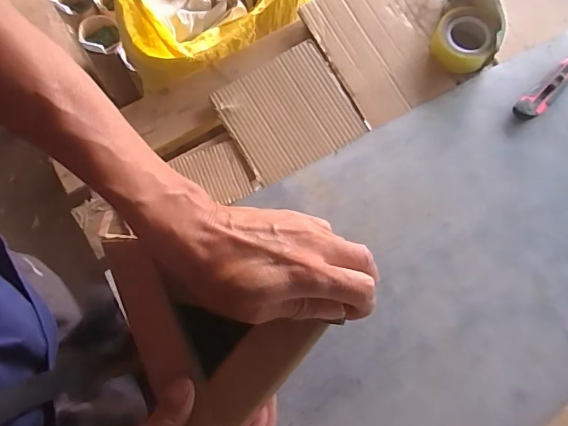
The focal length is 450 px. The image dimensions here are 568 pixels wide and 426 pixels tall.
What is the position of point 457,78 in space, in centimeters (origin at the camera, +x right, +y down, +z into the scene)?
(28.7, -22.3, 76.7)

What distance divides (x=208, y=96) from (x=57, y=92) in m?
0.487

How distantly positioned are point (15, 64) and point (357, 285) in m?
0.253

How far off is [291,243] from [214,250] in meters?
0.052

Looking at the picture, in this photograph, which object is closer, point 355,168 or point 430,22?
point 355,168

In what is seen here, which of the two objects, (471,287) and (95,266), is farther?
(95,266)

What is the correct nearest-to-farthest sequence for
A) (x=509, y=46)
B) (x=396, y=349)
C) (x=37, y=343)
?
1. (x=37, y=343)
2. (x=396, y=349)
3. (x=509, y=46)

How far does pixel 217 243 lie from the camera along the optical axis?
297mm

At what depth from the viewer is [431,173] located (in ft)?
2.403

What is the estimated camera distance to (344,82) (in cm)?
75.6

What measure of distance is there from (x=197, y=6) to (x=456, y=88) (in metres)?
0.471

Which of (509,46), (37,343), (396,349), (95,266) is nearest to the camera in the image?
(37,343)

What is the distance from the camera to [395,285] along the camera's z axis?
2.300ft

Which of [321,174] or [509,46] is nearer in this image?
[321,174]

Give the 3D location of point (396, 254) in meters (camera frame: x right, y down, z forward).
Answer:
(0.173, 0.064, 0.708)

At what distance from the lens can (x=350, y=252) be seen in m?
0.325

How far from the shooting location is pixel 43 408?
18.10 inches

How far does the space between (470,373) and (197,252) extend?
56.4 centimetres

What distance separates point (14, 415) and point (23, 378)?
43 mm

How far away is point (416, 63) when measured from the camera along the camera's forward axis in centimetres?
76.8

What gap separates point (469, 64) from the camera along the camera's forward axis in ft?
2.450

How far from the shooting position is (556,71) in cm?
76.6

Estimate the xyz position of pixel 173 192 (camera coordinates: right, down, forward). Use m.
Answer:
(-0.075, -0.014, 0.297)
